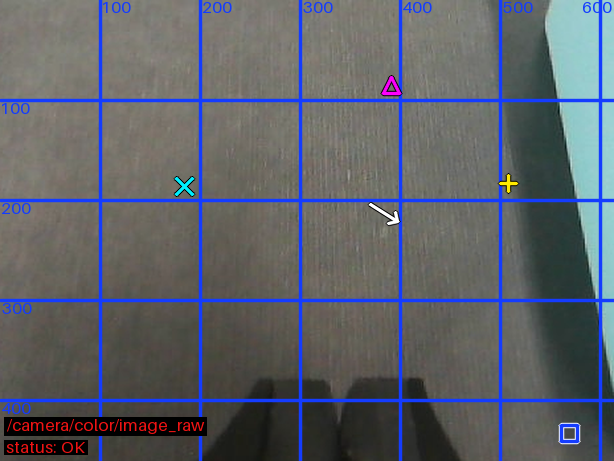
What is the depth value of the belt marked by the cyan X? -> 29.7 centimeters
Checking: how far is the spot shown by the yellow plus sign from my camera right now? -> 29.7 centimeters
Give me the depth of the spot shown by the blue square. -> 24.9 centimeters
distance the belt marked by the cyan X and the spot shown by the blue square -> 18.9 centimeters
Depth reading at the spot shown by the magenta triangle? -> 32.0 centimeters
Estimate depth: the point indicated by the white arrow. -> 28.8 centimeters
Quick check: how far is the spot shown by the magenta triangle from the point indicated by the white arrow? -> 7.4 centimeters
